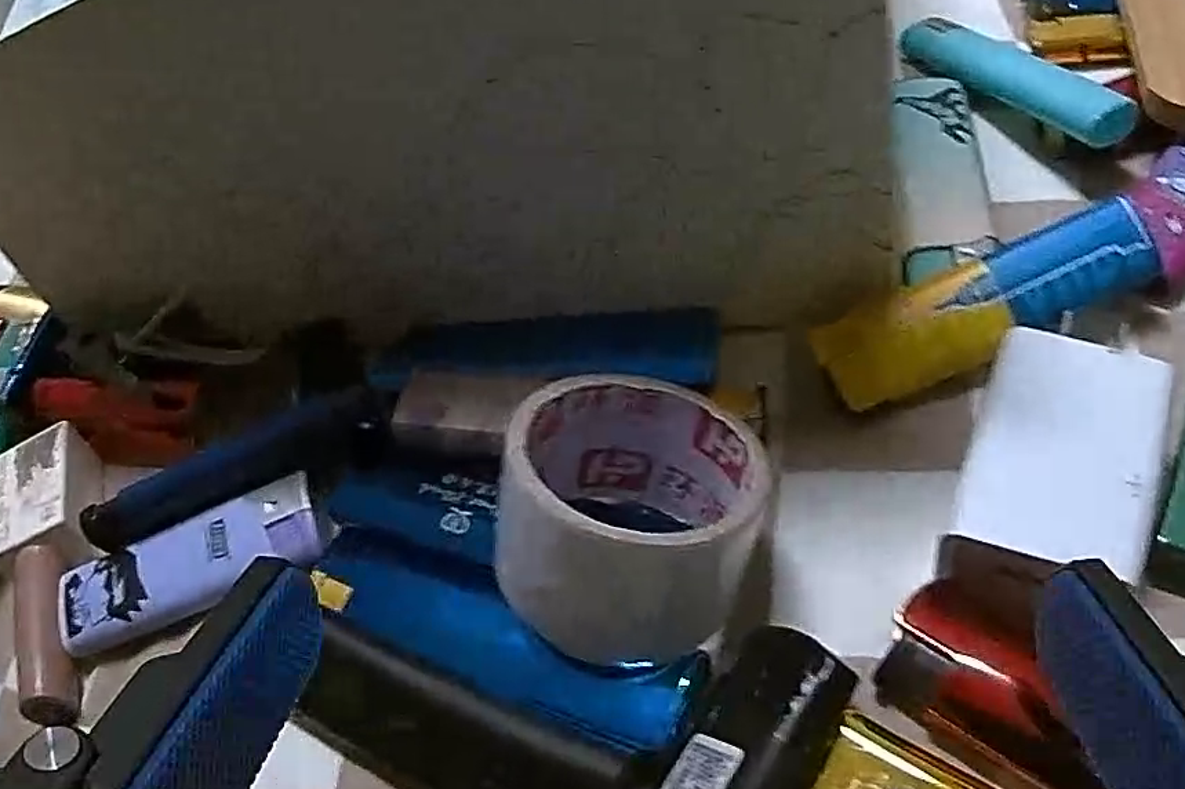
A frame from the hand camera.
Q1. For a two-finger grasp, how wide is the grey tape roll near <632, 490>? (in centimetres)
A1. 4.0

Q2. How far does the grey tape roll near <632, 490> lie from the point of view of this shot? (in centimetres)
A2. 16.3

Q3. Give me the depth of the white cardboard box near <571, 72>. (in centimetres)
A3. 14.4

